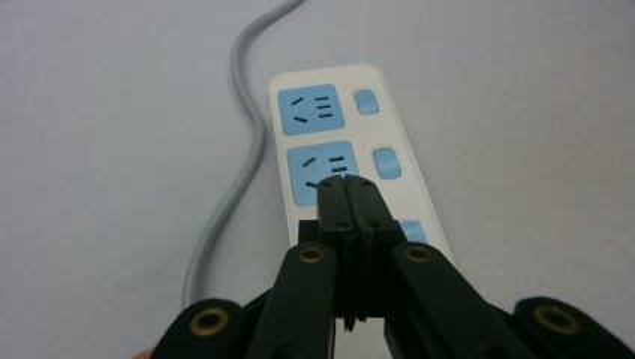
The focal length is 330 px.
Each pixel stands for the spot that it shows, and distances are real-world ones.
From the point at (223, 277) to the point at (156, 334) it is 4.0 centimetres.
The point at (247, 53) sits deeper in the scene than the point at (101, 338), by 9.6 centimetres.
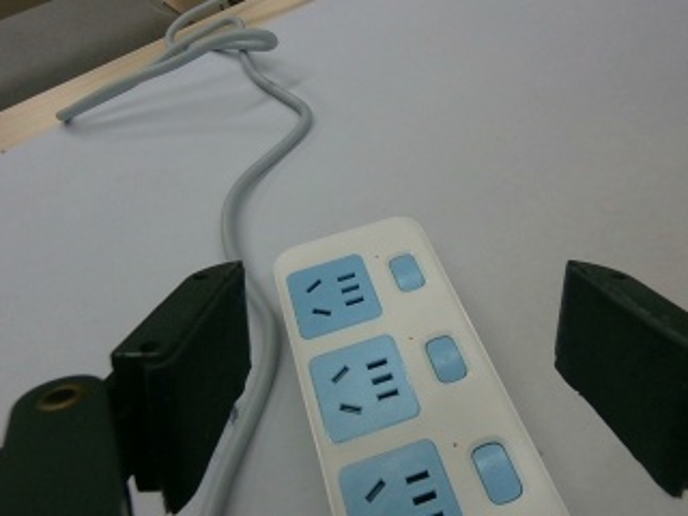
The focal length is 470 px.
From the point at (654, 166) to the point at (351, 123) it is 18.7 centimetres.
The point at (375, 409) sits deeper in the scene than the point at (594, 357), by 7.9 centimetres.
